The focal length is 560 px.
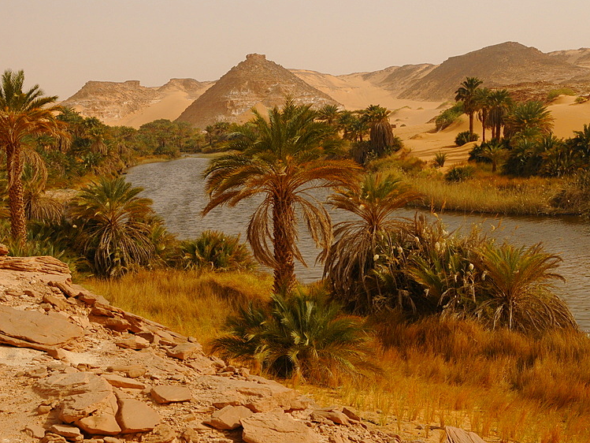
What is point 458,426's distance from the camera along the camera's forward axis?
6.68 m

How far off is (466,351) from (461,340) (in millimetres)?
295

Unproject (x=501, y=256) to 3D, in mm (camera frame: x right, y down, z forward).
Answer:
(4279, 731, 11619)

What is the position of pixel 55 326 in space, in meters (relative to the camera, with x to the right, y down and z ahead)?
(-3.01, 1.32, 6.88)

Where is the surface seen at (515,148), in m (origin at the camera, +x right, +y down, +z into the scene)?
(14.32, -4.72, 36.62)

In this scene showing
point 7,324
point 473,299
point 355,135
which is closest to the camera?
point 7,324

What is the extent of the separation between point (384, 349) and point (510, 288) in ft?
9.83

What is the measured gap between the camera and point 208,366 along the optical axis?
681 centimetres

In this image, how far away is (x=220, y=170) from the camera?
14494 millimetres

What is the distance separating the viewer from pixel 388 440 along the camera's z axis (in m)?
5.43

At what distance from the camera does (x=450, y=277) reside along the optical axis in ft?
40.2

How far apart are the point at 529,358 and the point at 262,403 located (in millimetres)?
6368

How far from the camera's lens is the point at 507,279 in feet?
37.4

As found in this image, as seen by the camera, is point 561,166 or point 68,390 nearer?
point 68,390

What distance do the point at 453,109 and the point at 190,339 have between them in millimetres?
67688

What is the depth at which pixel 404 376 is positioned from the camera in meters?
9.21

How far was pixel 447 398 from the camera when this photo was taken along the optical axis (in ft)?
25.4

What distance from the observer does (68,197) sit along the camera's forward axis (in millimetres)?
33275

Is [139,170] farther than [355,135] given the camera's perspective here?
Yes

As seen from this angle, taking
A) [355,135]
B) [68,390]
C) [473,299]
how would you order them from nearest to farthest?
[68,390] → [473,299] → [355,135]

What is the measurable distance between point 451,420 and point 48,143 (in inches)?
1759

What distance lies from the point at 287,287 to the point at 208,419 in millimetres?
8061

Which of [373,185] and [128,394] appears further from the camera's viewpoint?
[373,185]
